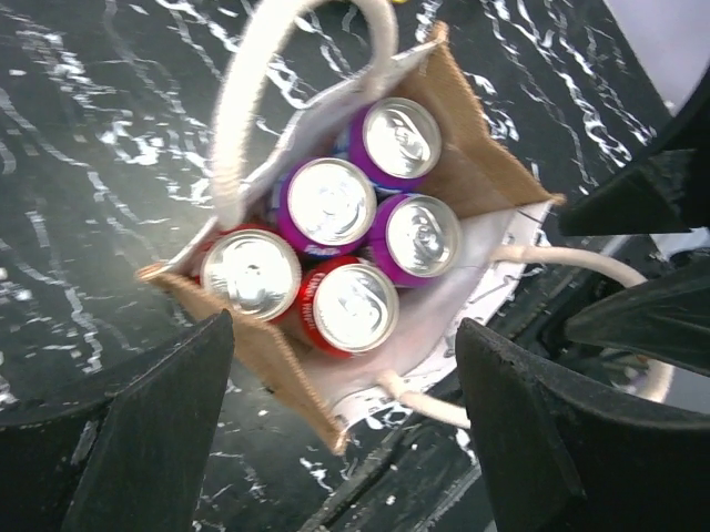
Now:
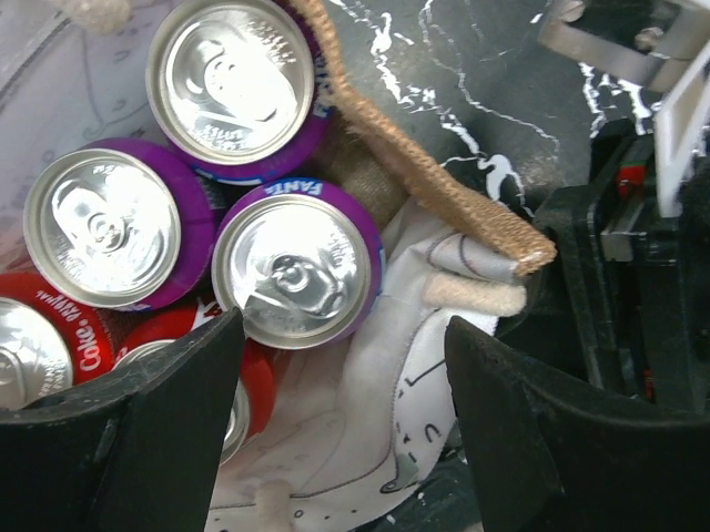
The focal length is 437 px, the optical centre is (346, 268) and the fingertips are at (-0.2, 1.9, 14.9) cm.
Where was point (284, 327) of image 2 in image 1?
[417, 264]
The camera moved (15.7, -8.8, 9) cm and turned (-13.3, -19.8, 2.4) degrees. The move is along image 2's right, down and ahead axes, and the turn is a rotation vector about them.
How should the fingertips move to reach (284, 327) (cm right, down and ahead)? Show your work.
Same point in image 1: (417, 264)
Lens distortion: small
Corrected for the turn = (417, 264) rotated by (13.3, 19.8, -2.4) degrees = (592, 145)
Disparity in x = 592 − 284 = 308 px
Pixels from centre = 592 − 346 = 246 px
Depth = (focal length × move right − pixels from centre × move ahead) ÷ disparity = (437 × 15.7 − 246 × 9) ÷ 308 = (6860.9 − 2214) ÷ 308 = 4646.9 ÷ 308 = 15.1 cm
Right of the camera = (x − centre x) × depth ÷ focal length = (284 − 346) × 15.1 ÷ 437 = -2.1 cm
Down from the camera = (y − centre y) × depth ÷ focal length = (327 − 268) × 15.1 ÷ 437 = 2.0 cm
Offset = (right, down, depth) − fingertips = (-2.1, 2.0, 15.1) − (-0.2, 1.9, 14.9) = (-1.9, 0.1, 0.2) cm
If I closed now, would that point be between the fingertips? yes
